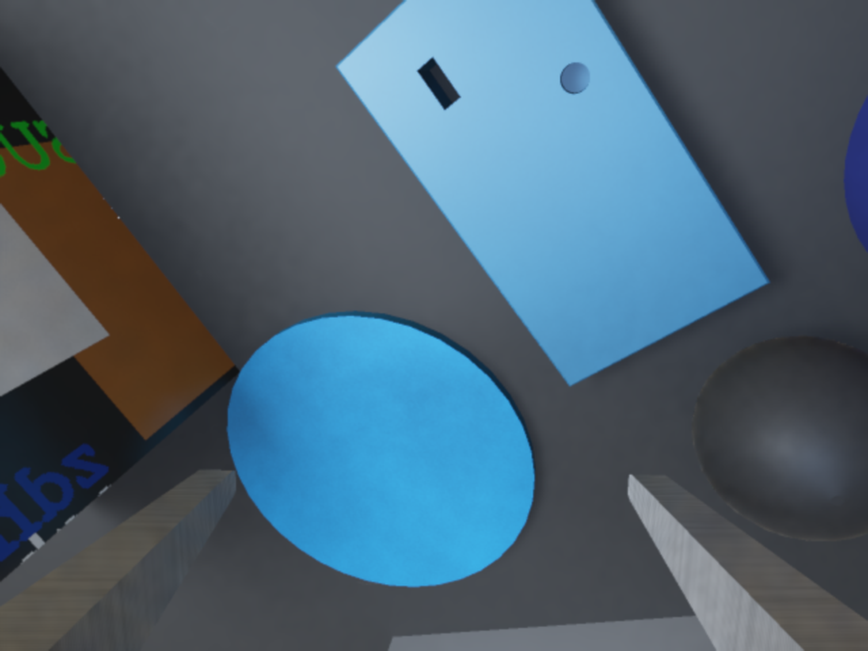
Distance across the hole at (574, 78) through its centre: 0.6 centimetres
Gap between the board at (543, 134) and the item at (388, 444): 1.9 centimetres
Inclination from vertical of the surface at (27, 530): 0 deg
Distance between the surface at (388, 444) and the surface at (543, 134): 10.0 centimetres
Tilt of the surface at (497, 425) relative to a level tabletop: 0 deg
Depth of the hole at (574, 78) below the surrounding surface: 0.8 centimetres
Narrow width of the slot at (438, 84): 0.5 centimetres
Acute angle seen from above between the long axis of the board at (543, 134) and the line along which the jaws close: 51 deg
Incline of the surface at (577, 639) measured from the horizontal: 90 deg
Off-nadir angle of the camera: 27 deg
